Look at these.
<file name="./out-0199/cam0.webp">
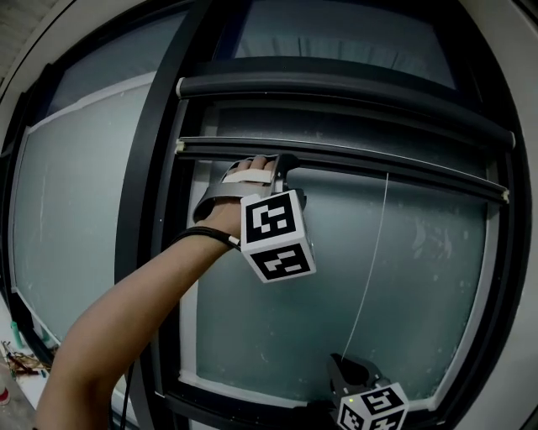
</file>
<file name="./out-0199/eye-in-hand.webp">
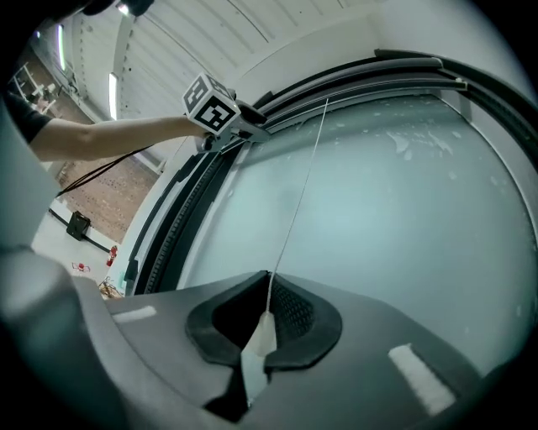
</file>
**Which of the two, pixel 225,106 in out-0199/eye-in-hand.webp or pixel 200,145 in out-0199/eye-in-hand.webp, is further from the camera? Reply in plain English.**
It would be pixel 200,145 in out-0199/eye-in-hand.webp.

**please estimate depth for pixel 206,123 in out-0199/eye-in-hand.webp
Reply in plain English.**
Roughly 17.2cm.

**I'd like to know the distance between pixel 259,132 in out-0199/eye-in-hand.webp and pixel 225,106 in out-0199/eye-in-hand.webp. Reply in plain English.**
About 11.6cm, straight-line.

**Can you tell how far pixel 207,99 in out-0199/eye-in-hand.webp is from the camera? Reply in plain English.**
Somewhere near 13.9cm.

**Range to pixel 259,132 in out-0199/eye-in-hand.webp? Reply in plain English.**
Looks like 26.5cm.

